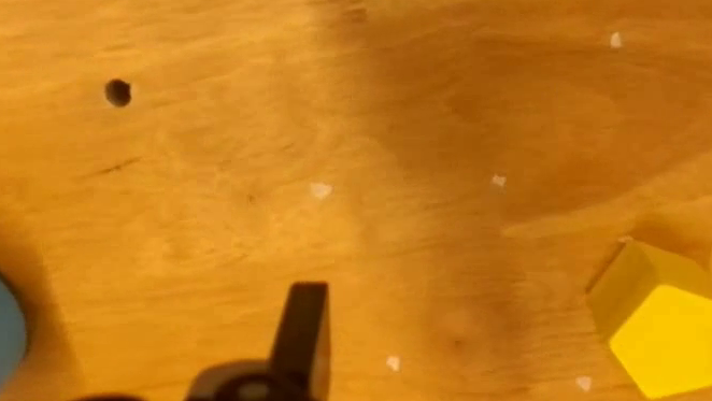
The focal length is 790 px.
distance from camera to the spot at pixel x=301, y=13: 265 millimetres
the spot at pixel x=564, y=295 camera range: 278 millimetres
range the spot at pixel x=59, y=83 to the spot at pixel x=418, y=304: 147 millimetres
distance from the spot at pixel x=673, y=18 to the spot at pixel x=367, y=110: 103 millimetres
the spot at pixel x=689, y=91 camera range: 255 millimetres
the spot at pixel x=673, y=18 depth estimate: 251 millimetres
